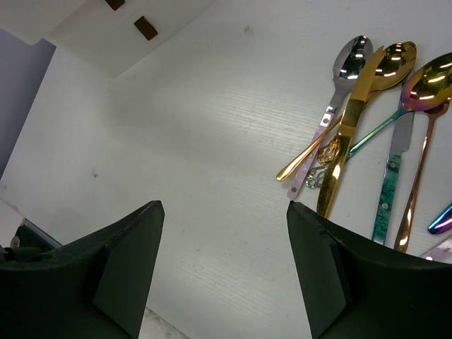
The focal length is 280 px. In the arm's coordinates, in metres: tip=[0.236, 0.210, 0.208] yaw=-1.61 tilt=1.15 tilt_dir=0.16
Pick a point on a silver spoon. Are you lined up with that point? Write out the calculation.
Silver spoon: at (351, 60)
Going straight down, the gripper lands at: (297, 224)
Offset right in the image ≈ 0.080 m
Offset up in the image ≈ 0.186 m
Image right, in the arm's axes = (cos(yaw), sin(yaw)) = (cos(-1.61), sin(-1.61)) = (-0.039, -0.999)
Image up, in the arm's axes = (-sin(yaw), cos(yaw)) = (0.999, -0.039)
Move = offset right * image right + offset up * image up = 0.080 * (-0.039, -0.999) + 0.186 * (0.999, -0.039) = (0.183, -0.087) m
New position = tip + move = (0.236, 0.210) + (0.183, -0.087) = (0.419, 0.123) m
Length of the move = sqrt(0.183^2 + (-0.087)^2) = 0.203 m
Lined up (within 0.02 m)? 0.203 >= 0.02, so no
